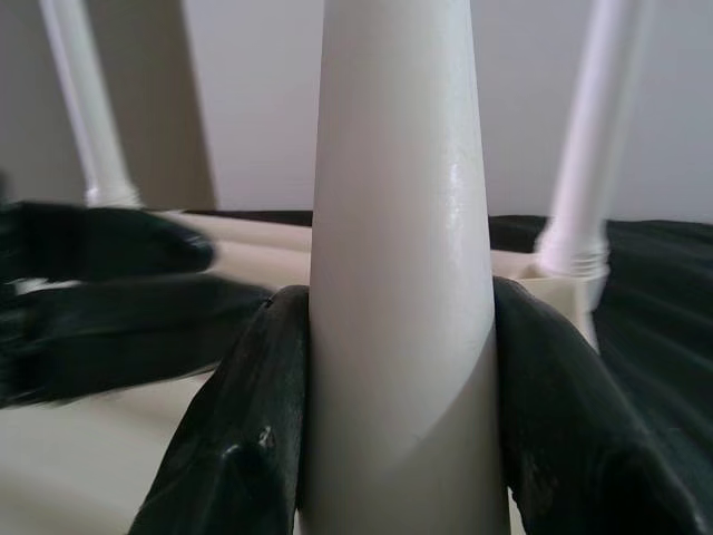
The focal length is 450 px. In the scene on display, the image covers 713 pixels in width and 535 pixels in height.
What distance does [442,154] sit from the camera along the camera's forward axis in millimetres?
78

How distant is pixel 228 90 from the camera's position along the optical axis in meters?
0.522

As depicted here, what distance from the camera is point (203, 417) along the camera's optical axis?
0.061 metres

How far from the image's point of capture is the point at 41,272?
0.150m

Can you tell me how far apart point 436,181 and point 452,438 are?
4.1 cm

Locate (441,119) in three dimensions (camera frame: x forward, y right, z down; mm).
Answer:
(80, 15, -25)

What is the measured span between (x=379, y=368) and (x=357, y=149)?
38mm

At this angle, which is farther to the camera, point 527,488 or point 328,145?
point 328,145

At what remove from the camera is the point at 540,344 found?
2.60 inches

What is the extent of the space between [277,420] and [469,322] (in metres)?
0.033

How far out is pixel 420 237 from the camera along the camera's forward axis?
0.074 metres

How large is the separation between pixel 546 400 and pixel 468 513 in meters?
0.022

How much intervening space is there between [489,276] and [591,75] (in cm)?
24.1

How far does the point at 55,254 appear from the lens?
0.502 ft

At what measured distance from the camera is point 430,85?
8.1 centimetres

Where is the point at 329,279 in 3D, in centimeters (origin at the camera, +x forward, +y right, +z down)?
(7.9, -0.5, 0.3)

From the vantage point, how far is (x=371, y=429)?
68 mm

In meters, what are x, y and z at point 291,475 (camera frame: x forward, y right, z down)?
(0.065, -0.009, 0.031)

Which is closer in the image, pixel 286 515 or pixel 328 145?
pixel 286 515

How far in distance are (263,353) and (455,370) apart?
2.9cm
